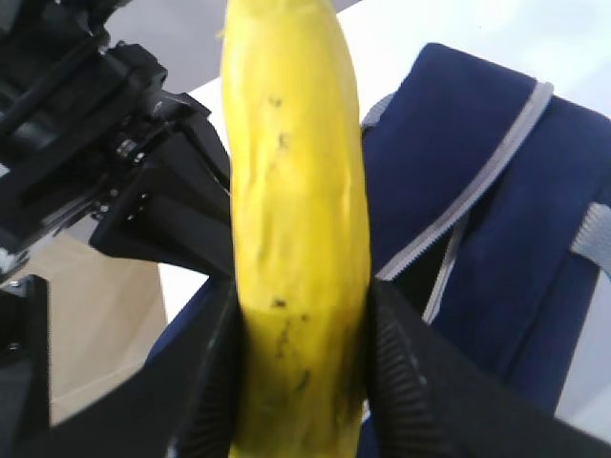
Farther one, pixel (127,343) or pixel (231,430)?
=> pixel (127,343)
Farther one, pixel (185,395) or pixel (383,147)?
=> pixel (383,147)
For this image, determine the depth of the banana at (296,219). I need it in mm. No need to be exact. Leave out the unit.
=> 100
Taking depth into account, what's the distance between the banana at (296,219) and pixel (185,395) in mm? No need to be exact. Leave out the unit.
=> 42
Depth estimate for pixel (265,373), please. I need it in mm. No need to be exact. Leave out the unit.
=> 102
How far is pixel (127,343) away from pixel (231,430) in mm? No need to be exact. Leave out the unit.
=> 1494
how far away is pixel (438,351) from the camera in this shot
I need it in mm. No need to be exact. Leave out the unit.
=> 84
